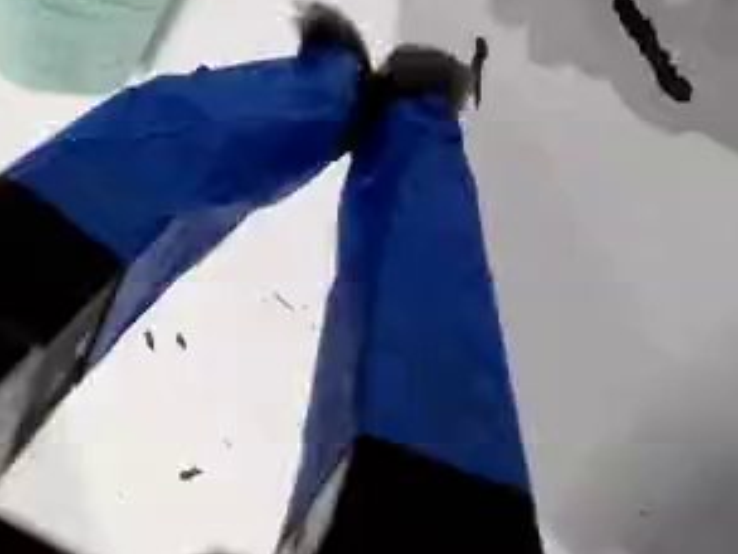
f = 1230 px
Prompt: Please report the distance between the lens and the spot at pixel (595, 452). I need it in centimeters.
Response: 15.5 centimeters.

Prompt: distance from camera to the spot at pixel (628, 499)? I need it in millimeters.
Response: 154 millimeters.

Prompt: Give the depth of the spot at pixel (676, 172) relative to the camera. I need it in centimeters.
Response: 13.6 centimeters.

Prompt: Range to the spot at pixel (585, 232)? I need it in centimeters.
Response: 14.7 centimeters.

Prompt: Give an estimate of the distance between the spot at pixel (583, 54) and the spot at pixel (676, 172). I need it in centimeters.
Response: 1.7 centimeters.

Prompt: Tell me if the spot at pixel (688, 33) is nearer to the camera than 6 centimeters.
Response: No.

